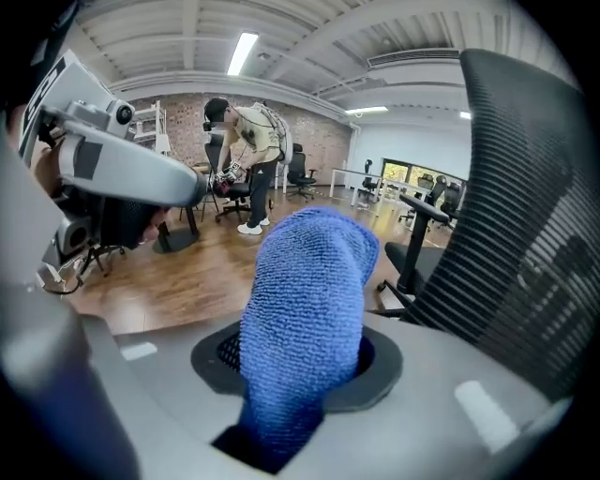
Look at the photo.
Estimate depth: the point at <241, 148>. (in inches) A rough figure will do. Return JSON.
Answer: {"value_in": 116}
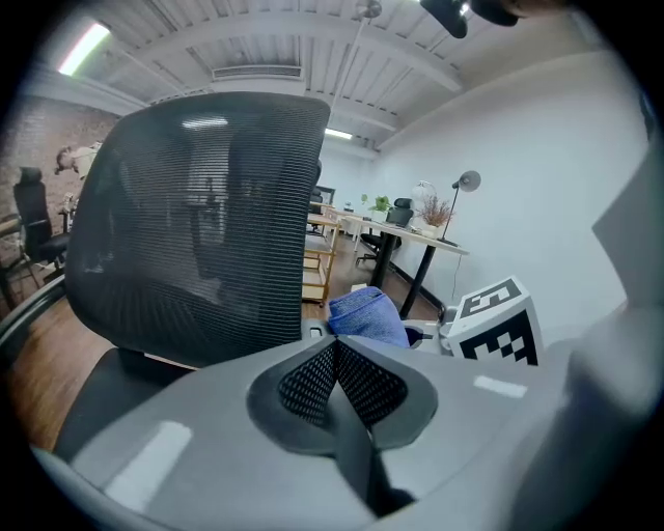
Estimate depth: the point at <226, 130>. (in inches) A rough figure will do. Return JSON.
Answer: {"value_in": 6}
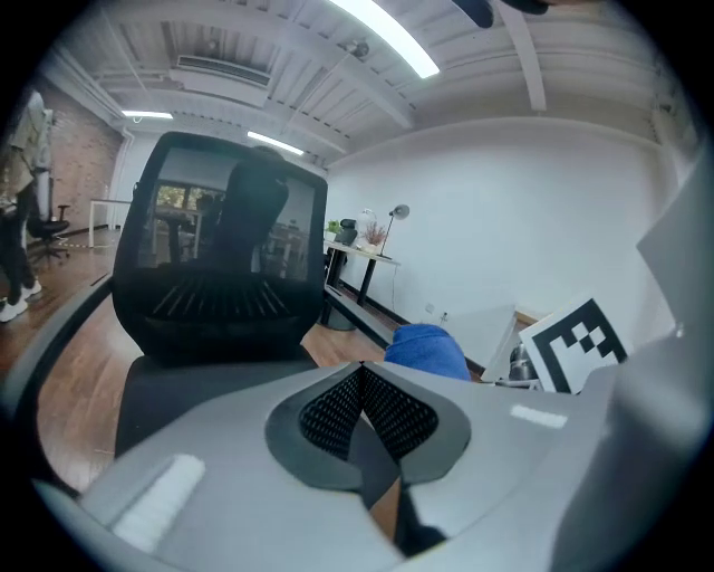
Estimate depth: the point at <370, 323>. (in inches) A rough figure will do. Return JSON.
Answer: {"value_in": 14}
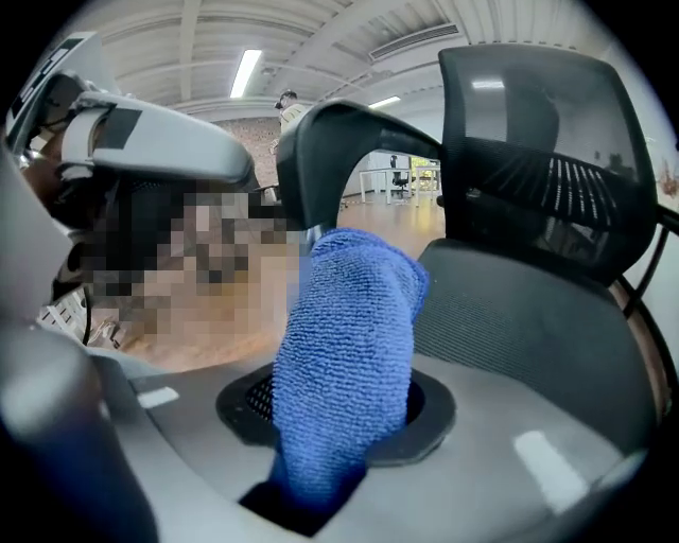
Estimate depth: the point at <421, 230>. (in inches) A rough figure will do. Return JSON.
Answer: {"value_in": 64}
